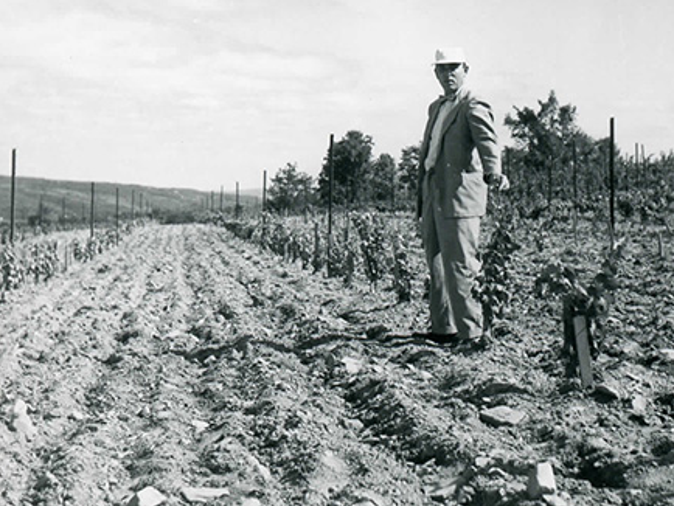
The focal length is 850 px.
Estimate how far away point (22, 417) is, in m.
4.203
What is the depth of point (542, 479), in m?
3.139
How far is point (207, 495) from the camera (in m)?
3.410
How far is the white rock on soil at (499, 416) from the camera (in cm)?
421.1
